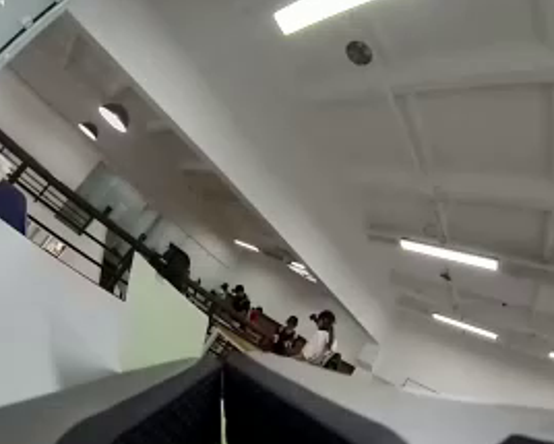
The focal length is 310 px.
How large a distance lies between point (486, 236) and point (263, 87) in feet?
11.494

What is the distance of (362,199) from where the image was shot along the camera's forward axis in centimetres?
484.9

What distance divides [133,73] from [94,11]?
635 mm

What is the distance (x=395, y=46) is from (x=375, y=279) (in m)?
4.415

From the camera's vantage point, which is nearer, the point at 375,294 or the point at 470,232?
the point at 470,232

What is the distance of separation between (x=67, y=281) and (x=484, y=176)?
12.741ft

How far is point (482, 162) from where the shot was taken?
3.117 metres

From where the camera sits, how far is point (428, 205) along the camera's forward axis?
13.648ft

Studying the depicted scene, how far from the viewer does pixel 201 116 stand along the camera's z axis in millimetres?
2886

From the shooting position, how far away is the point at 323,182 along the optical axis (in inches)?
170.76

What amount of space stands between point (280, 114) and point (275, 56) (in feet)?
2.190

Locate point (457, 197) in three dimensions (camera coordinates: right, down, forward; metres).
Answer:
(2.255, -0.280, 3.740)

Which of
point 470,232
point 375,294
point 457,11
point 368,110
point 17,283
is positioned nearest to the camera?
point 17,283

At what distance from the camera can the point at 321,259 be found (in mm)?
4648

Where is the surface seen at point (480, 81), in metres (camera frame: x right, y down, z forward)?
(1.805, -1.168, 2.404)

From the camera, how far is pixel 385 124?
3410 millimetres

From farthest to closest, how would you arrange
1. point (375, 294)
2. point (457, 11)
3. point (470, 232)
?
point (375, 294), point (470, 232), point (457, 11)

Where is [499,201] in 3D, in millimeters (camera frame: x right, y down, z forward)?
(2613, -205, 3397)

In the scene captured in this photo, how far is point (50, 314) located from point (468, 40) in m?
3.097

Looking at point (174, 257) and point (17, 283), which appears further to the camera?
point (174, 257)

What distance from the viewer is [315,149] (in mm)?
4093

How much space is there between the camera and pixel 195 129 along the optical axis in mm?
2862

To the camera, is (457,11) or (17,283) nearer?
(17,283)
